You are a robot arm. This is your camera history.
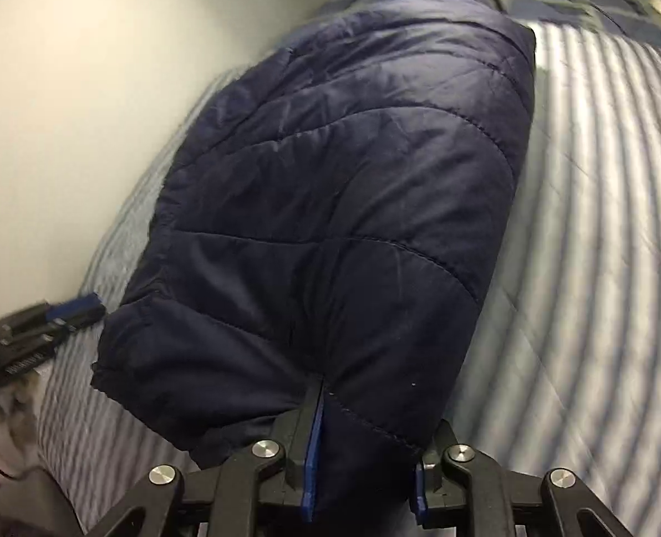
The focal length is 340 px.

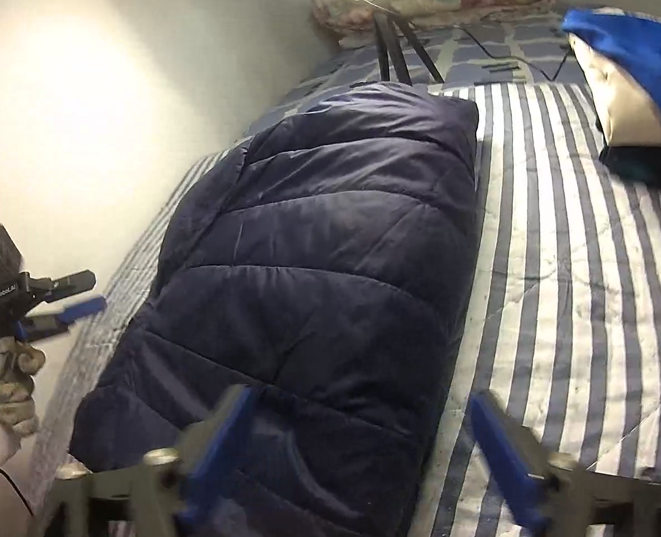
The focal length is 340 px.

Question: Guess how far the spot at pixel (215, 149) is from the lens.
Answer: 64.9 centimeters

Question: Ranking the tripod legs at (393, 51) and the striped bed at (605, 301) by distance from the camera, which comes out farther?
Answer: the tripod legs

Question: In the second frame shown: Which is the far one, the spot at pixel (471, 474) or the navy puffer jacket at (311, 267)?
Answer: the navy puffer jacket at (311, 267)

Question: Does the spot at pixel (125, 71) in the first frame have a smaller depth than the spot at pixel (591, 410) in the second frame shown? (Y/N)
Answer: N

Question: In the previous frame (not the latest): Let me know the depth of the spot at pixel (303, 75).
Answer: 20.0 centimeters

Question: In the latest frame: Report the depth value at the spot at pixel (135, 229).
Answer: 51.3 centimeters

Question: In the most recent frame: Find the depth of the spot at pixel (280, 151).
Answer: 26.5 centimeters

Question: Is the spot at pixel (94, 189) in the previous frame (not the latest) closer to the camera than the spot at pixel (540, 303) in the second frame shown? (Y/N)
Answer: N

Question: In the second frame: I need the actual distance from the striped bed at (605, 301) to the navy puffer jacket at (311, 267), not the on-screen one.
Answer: 17.4 centimeters

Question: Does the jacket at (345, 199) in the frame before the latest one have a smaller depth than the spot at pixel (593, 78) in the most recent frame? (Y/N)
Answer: Y

